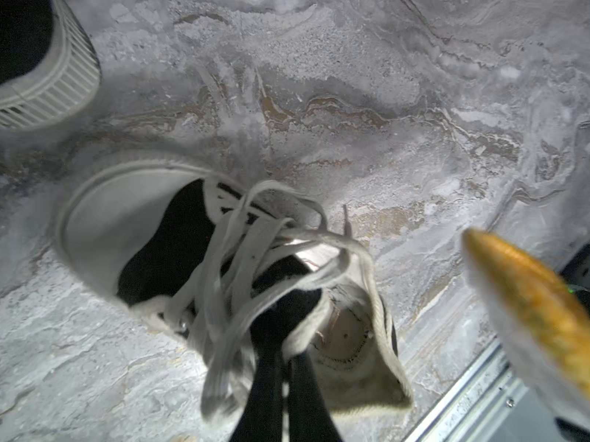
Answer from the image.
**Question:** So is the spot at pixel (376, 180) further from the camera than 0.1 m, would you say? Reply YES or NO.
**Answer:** YES

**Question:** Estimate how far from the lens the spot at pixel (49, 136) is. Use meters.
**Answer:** 0.15 m

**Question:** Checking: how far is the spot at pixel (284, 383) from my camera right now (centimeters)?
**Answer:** 8 cm

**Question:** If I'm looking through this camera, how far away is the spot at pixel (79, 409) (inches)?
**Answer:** 7 in

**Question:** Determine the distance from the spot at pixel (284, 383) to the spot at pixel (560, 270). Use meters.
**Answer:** 0.43 m

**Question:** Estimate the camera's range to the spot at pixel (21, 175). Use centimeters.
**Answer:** 15 cm

